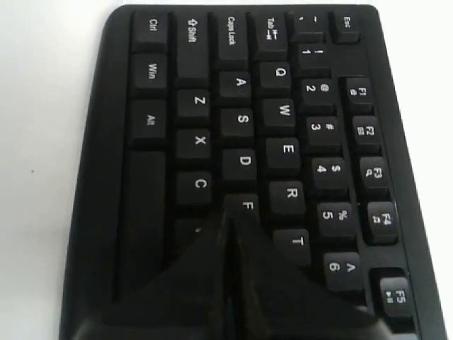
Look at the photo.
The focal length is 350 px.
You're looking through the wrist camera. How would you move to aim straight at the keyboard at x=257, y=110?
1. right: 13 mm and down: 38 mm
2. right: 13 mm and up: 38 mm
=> 2.
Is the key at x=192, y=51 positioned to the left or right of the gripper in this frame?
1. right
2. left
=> 2.
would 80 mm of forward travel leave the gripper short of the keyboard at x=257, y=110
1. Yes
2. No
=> 2.
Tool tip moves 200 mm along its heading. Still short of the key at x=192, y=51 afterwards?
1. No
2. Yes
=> 1.
